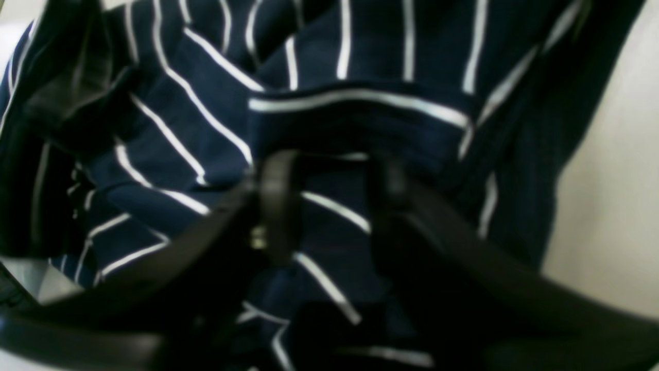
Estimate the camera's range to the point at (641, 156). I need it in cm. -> Estimated at 9.0 cm.
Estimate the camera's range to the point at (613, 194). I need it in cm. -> Estimated at 9.3 cm.
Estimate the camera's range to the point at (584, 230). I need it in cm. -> Estimated at 9.6 cm.
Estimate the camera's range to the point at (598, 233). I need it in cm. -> Estimated at 9.5 cm.
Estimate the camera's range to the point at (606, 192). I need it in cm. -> Estimated at 9.4 cm.
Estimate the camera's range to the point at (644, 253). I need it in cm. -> Estimated at 9.0 cm.
